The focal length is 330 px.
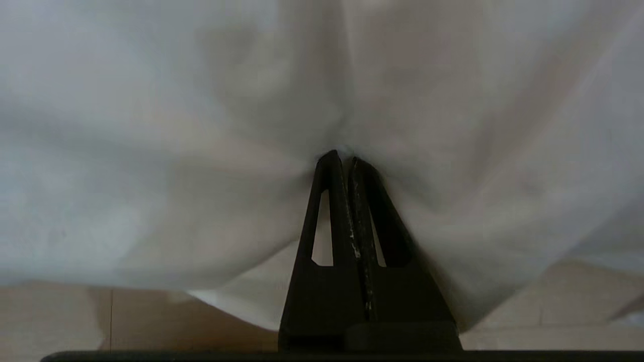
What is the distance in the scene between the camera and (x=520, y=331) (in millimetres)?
546

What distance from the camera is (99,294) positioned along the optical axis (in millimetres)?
583

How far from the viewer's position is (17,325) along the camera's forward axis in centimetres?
59.5

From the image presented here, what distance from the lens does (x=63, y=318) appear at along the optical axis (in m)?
0.589

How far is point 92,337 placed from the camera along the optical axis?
0.577m

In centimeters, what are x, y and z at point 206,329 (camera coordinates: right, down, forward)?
(-20.5, 25.6, 57.0)

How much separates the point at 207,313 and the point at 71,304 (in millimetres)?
257

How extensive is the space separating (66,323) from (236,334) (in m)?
0.313

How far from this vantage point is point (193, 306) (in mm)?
572

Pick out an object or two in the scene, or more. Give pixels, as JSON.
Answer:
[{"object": "duvet", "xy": [201, 126]}]

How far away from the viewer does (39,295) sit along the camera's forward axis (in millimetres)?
602

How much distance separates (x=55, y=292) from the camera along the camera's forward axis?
0.596 m

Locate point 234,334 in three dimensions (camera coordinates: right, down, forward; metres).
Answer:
(-0.154, 0.262, 0.567)

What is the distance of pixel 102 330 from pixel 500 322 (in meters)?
0.695

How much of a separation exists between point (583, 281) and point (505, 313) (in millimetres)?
137
